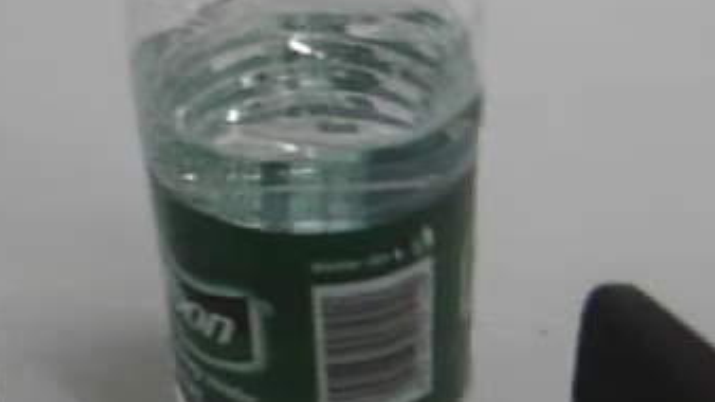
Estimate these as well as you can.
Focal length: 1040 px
finger-to-bottle at pixel (x=309, y=223) gap: 1.6 inches
